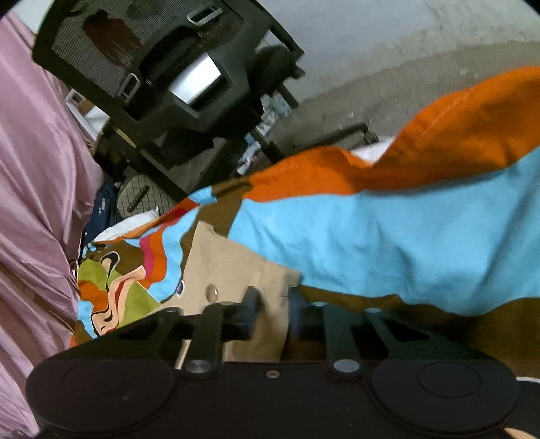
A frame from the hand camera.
Looking at this photo, is the point at (395, 53) or the black office chair located at (168, 74) farther from where the picture was taken?
a: the black office chair located at (168, 74)
b: the point at (395, 53)
b
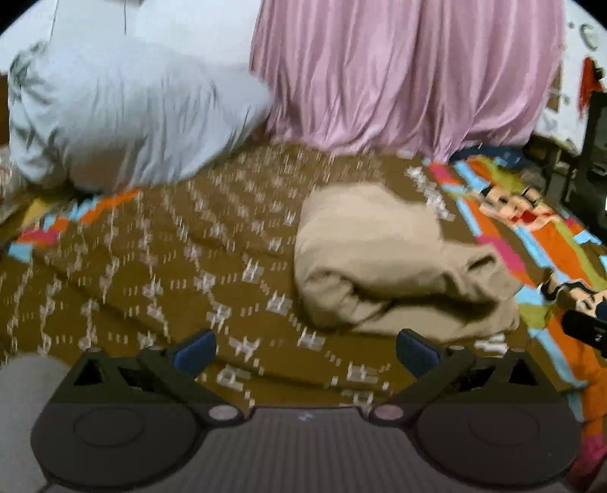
Looking at this photo, is the point at (247, 197) or the brown patterned bedspread located at (152, 296) farther from where the picture was taken?
a: the brown patterned bedspread located at (152, 296)
b: the point at (247, 197)
b
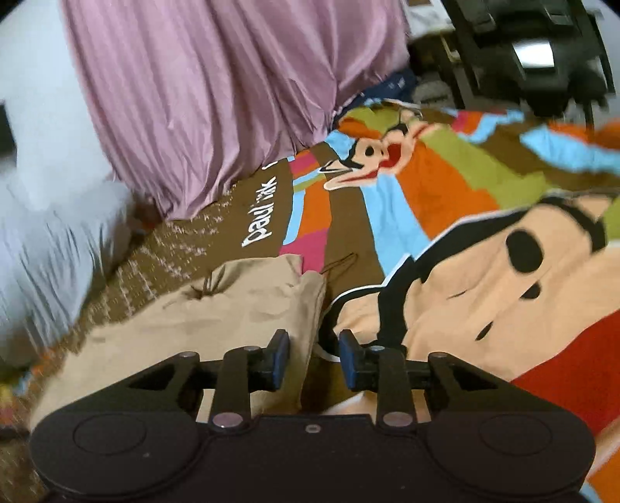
Looking at this photo, is the point at (246, 198) or the point at (441, 121) farther from where the picture was taken?
a: the point at (441, 121)
b: the point at (246, 198)
b
